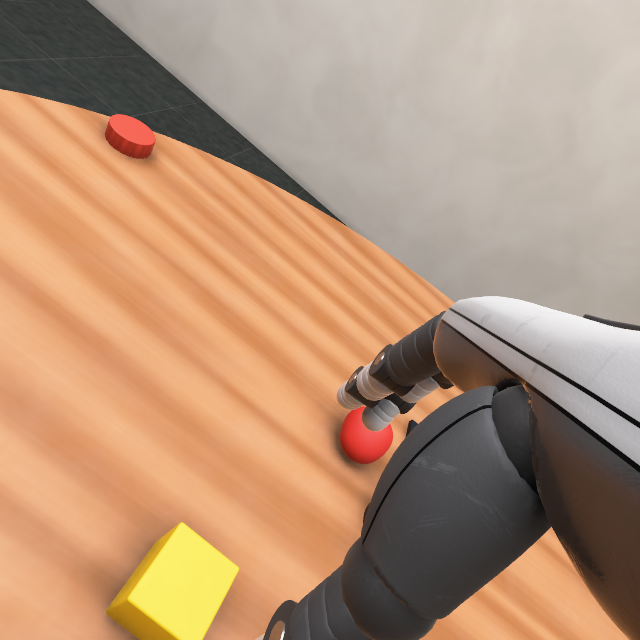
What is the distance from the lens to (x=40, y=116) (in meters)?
0.485

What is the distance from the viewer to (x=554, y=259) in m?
2.271

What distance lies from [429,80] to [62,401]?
221.6 centimetres

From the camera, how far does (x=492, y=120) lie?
2.030 metres

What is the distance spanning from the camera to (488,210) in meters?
2.249

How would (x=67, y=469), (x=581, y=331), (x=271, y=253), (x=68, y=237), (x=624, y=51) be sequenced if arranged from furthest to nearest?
(x=624, y=51)
(x=271, y=253)
(x=68, y=237)
(x=67, y=469)
(x=581, y=331)

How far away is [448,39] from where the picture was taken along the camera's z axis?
6.300 feet

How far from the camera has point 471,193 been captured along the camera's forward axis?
2.232 meters

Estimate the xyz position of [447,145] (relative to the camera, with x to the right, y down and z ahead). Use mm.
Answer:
(651, -890, 2149)

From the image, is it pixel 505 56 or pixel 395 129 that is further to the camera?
pixel 395 129

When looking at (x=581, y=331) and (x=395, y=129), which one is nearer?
(x=581, y=331)

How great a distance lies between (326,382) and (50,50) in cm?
225.0

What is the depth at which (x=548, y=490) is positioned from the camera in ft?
0.219

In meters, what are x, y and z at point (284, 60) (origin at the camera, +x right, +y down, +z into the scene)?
(-0.184, -1.347, 2.186)

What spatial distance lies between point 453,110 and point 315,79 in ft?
2.373

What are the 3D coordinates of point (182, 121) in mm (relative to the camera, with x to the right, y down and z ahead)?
(-711, -1027, 2178)

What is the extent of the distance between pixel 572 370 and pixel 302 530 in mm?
353

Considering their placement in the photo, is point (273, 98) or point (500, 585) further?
point (273, 98)

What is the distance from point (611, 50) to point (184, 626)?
2388 mm

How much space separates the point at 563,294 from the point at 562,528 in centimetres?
264.9

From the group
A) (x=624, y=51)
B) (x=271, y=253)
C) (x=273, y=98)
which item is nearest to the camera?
(x=271, y=253)

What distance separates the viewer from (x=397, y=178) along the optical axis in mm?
2314

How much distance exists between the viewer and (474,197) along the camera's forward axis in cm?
223.7
